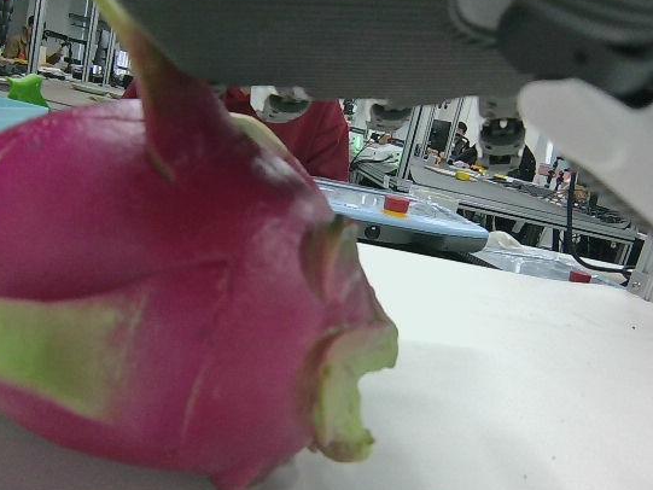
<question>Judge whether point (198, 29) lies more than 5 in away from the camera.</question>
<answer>no</answer>
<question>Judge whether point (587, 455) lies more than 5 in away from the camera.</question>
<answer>yes</answer>
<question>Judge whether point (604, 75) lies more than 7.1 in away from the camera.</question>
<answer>no</answer>
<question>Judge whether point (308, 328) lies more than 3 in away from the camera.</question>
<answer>yes</answer>
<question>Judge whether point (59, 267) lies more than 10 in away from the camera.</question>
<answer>no</answer>
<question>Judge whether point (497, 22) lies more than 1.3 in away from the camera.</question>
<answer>yes</answer>
